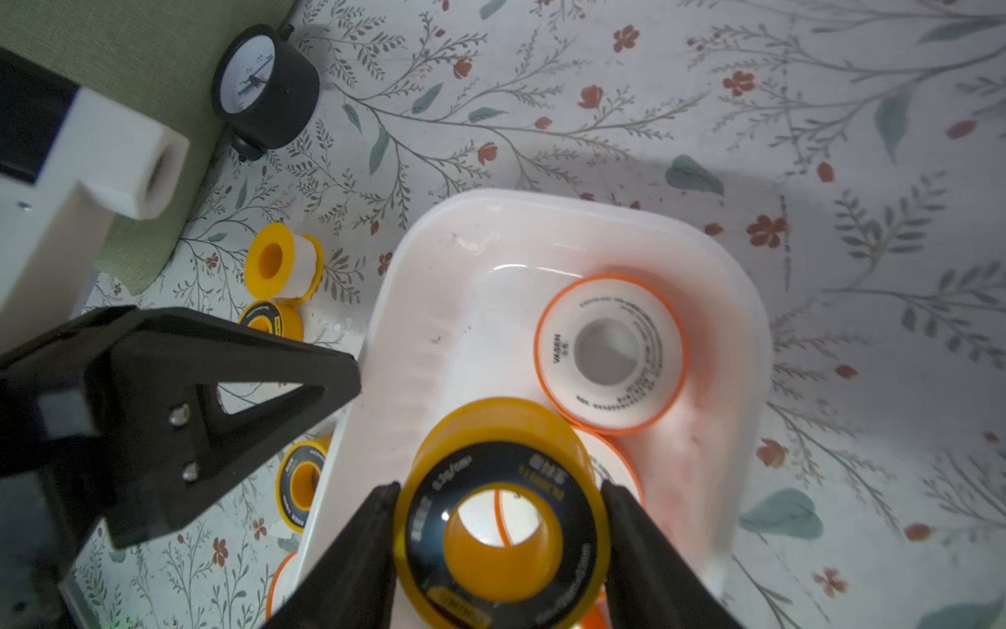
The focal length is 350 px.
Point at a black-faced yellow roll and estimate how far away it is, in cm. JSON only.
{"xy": [501, 444], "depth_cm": 8.1}
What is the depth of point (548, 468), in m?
0.080
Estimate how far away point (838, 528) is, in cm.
15.1
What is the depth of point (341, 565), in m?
0.064
